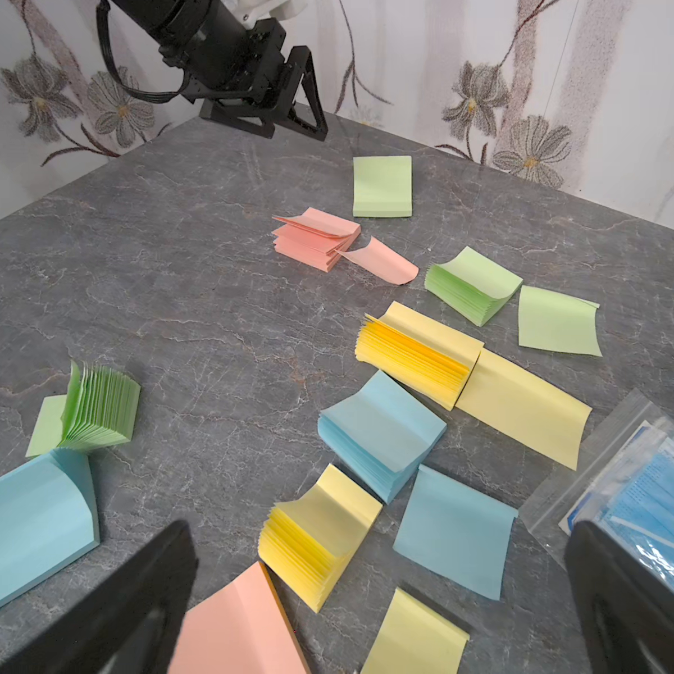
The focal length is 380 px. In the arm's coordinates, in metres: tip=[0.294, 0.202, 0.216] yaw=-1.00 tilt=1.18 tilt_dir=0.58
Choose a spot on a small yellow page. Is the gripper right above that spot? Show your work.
Small yellow page: at (413, 640)
Where the gripper would land: (392, 628)
Gap right in the picture ~ 0.014 m
Gap up in the picture ~ -0.006 m
Picture right, in the arm's axes = (cos(yaw), sin(yaw)) = (cos(-1.00), sin(-1.00)) = (0.540, -0.841)
Picture up, in the arm's axes = (-sin(yaw), cos(yaw)) = (0.841, 0.540)
Move = gap right * picture right + gap up * picture up = 0.014 * (0.540, -0.841) + (-0.006) * (0.841, 0.540) = (0.003, -0.015) m
New position = tip + move = (0.294, 0.202) + (0.003, -0.015) = (0.297, 0.187) m
Length of the move = sqrt(0.003**2 + (-0.015)**2) = 0.015 m
Lined up (within 0.02 m)? 0.015 < 0.02, so yes
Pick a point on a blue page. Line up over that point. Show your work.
Blue page: at (454, 531)
Where the gripper would land: (392, 628)
Gap right in the picture ~ 0.048 m
Gap up in the picture ~ 0.055 m
Picture right, in the arm's axes = (cos(yaw), sin(yaw)) = (cos(-1.00), sin(-1.00)) = (0.540, -0.841)
Picture up, in the arm's axes = (-sin(yaw), cos(yaw)) = (0.841, 0.540)
Move = gap right * picture right + gap up * picture up = 0.048 * (0.540, -0.841) + 0.055 * (0.841, 0.540) = (0.072, -0.011) m
New position = tip + move = (0.294, 0.202) + (0.072, -0.011) = (0.366, 0.191) m
Length of the move = sqrt(0.072**2 + (-0.011)**2) = 0.073 m
Already lined up (within 0.02 m)? 0.073 >= 0.02, so no
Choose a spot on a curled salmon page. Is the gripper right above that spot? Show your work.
Curled salmon page: at (381, 260)
Where the gripper would land: (392, 628)
Gap right in the picture ~ -0.005 m
Gap up in the picture ~ 0.336 m
Picture right, in the arm's axes = (cos(yaw), sin(yaw)) = (cos(-1.00), sin(-1.00)) = (0.540, -0.841)
Picture up, in the arm's axes = (-sin(yaw), cos(yaw)) = (0.841, 0.540)
Move = gap right * picture right + gap up * picture up = -0.005 * (0.540, -0.841) + 0.336 * (0.841, 0.540) = (0.280, 0.186) m
New position = tip + move = (0.294, 0.202) + (0.280, 0.186) = (0.574, 0.388) m
Length of the move = sqrt(0.280**2 + 0.186**2) = 0.336 m
Lined up (within 0.02 m)? 0.336 >= 0.02, so no
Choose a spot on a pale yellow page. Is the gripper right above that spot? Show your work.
Pale yellow page: at (524, 405)
Where the gripper would land: (392, 628)
Gap right in the picture ~ 0.124 m
Gap up in the picture ~ 0.152 m
Picture right, in the arm's axes = (cos(yaw), sin(yaw)) = (cos(-1.00), sin(-1.00)) = (0.540, -0.841)
Picture up, in the arm's axes = (-sin(yaw), cos(yaw)) = (0.841, 0.540)
Move = gap right * picture right + gap up * picture up = 0.124 * (0.540, -0.841) + 0.152 * (0.841, 0.540) = (0.195, -0.022) m
New position = tip + move = (0.294, 0.202) + (0.195, -0.022) = (0.489, 0.180) m
Length of the move = sqrt(0.195**2 + (-0.022)**2) = 0.196 m
Lined up (within 0.02 m)? 0.196 >= 0.02, so no
